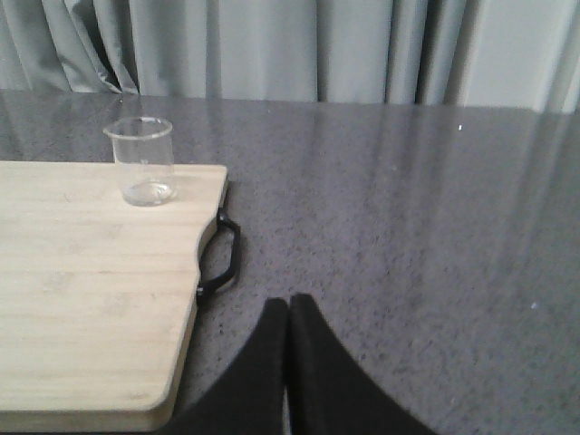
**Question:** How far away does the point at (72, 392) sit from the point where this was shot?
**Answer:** I'd say 20.3 centimetres.

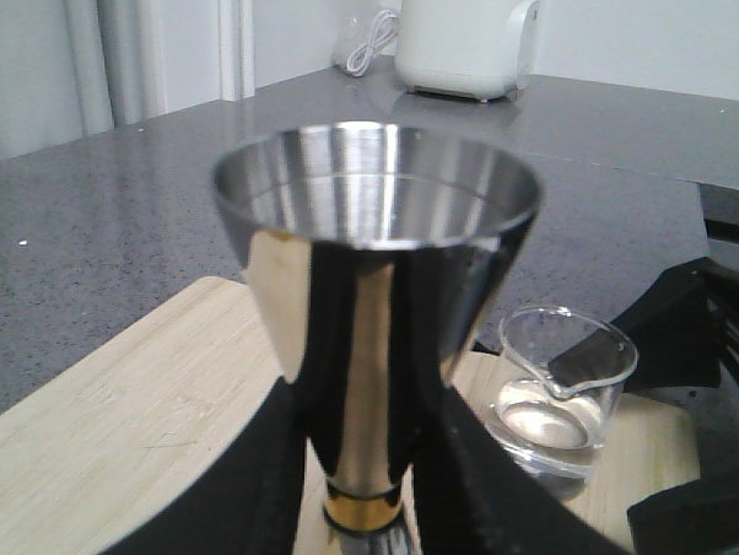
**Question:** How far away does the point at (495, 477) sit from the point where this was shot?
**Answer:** I'd say 8.2 centimetres.

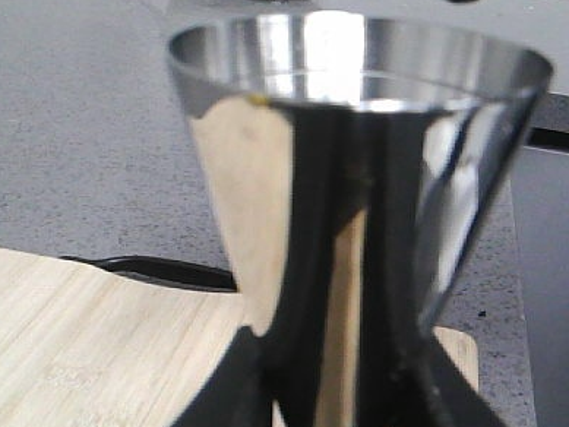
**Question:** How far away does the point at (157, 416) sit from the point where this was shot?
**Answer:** I'd say 25.9 centimetres.

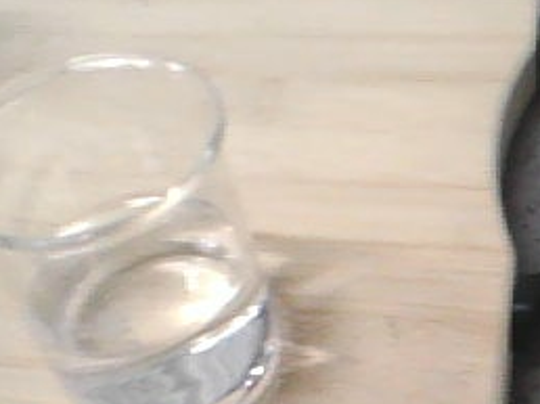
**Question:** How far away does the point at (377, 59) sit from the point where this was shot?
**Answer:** I'd say 27.8 centimetres.

